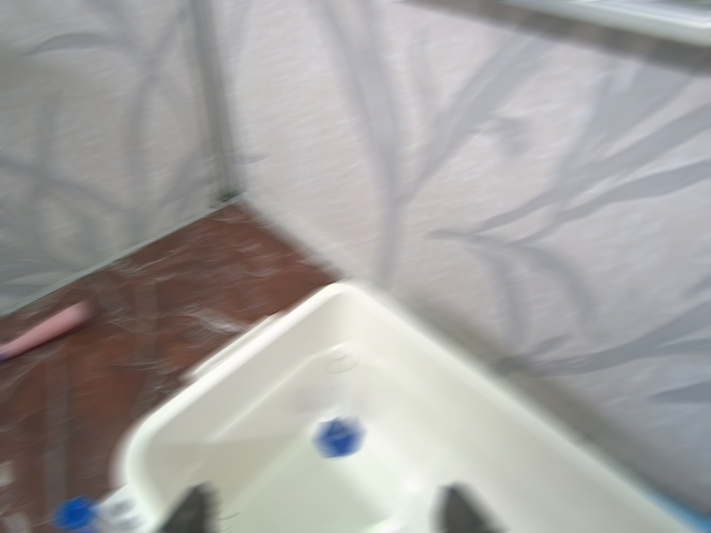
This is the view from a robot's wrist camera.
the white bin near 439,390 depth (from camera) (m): 0.334
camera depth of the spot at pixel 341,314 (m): 0.365
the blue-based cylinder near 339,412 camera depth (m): 0.407
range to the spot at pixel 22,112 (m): 0.486
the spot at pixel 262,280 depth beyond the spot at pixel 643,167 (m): 0.253
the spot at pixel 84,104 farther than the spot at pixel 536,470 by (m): 0.246
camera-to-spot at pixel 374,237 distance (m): 0.583
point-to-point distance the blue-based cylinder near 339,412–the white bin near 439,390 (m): 0.126
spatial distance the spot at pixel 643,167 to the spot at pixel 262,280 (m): 0.469
